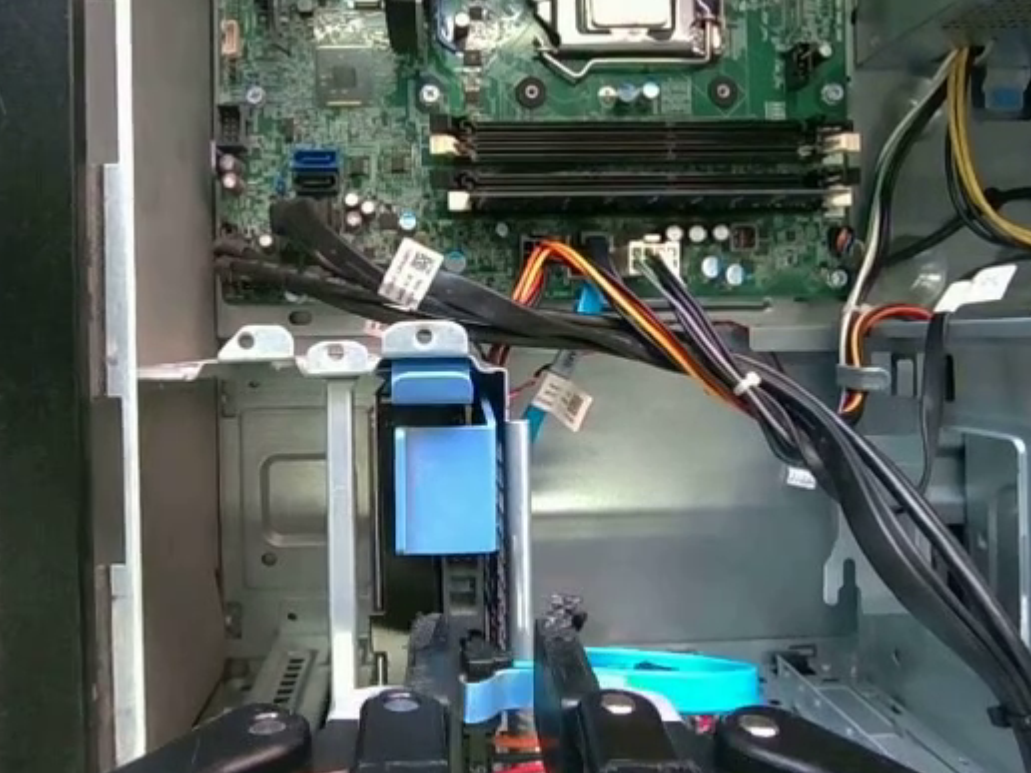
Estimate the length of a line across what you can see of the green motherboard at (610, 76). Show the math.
True size ≈ 24.5 cm
Opposite edges: (218, 76), (848, 76)
Apparent size = 848 − 218 = 630 px
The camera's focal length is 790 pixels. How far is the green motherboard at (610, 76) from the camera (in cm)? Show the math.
Depth = focal length × true size ÷ apparent size = 790 × 24.5 ÷ 630 = 30.7 cm
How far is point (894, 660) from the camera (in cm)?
29.1
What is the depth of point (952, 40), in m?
0.290
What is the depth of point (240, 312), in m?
0.305
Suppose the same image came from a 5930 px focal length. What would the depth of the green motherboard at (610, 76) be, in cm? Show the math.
Depth = focal length × true size ÷ apparent size = 5930 × 24.5 ÷ 630 = 230.6 cm
